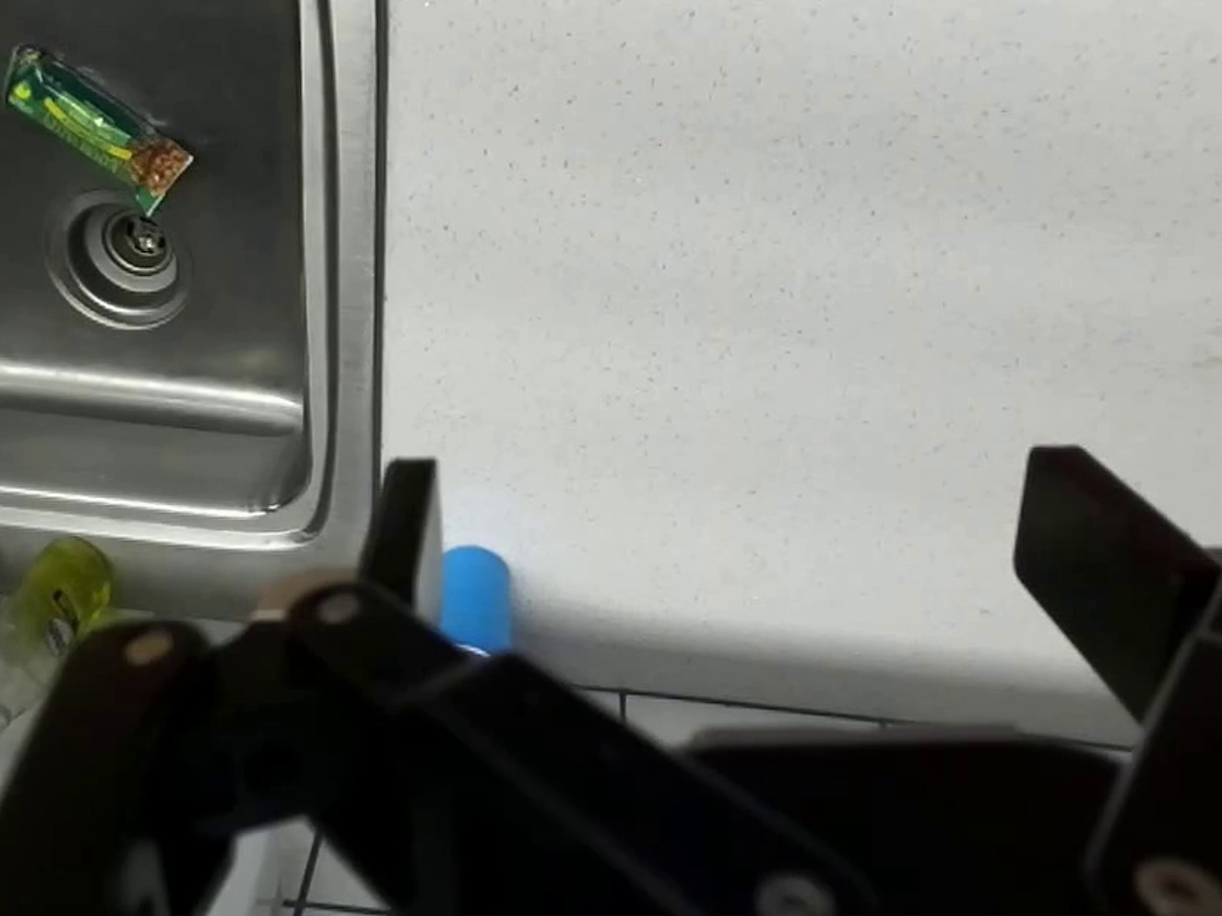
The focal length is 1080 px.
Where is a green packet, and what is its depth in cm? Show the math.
Location: (80, 123)
Edges: (10, 60), (171, 185)
Apparent size = √((171 - 10)² + (185 - 60)²) = 204 px
Physical size ≈ 13.6 cm
Depth = focal length · physical size / apparent size = 1080 · 13.6 / 204 = 72.0 cm
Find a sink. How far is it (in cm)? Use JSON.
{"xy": [353, 222], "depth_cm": 65.7}
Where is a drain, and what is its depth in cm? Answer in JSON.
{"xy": [117, 272], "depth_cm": 85.6}
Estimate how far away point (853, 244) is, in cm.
64.5
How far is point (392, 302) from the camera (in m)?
0.686
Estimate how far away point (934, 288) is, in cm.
65.6
